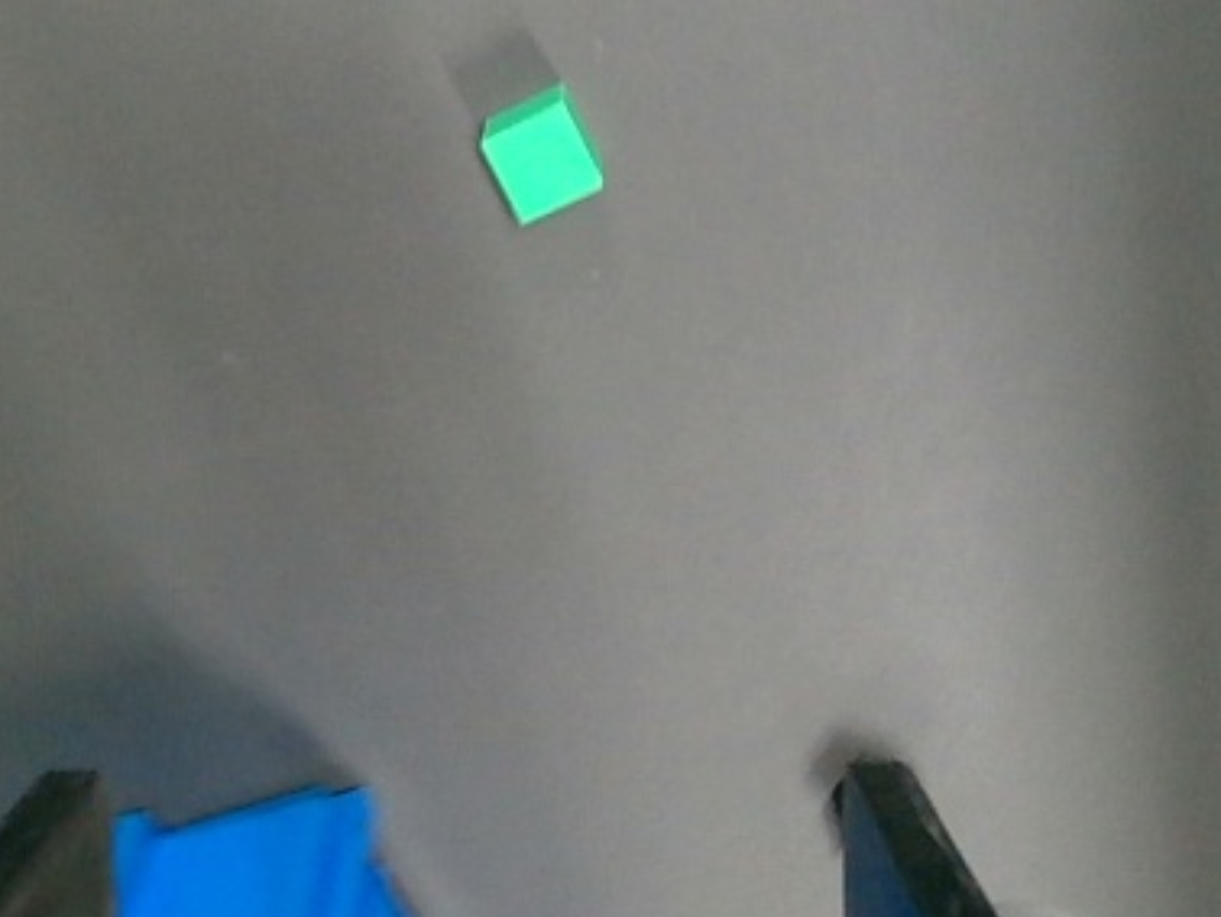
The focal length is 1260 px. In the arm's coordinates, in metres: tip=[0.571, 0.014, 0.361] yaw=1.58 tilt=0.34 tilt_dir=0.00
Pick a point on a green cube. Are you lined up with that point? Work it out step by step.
Green cube: at (539, 150)
Going straight down, the gripper lands at: (530, 158)
Error right in the picture ≈ 0.004 m
Error up in the picture ≈ 0.003 m
Picture right, in the arm's axes = (cos(yaw), sin(yaw)) = (cos(1.58), sin(1.58)) = (-0.009, 1.000)
Picture up, in the arm's axes = (-sin(yaw), cos(yaw)) = (-1.000, -0.009)
Move = error right * picture right + error up * picture up = 0.004 * (-0.009, 1.000) + 0.003 * (-1.000, -0.009) = (-0.003, 0.004) m
New position = tip + move = (0.571, 0.014) + (-0.003, 0.004) = (0.568, 0.018) m
Length of the move = sqrt((-0.003)^2 + 0.004^2) = 0.005 m
Lined up (within 0.02 m)? 0.005 < 0.02, so yes
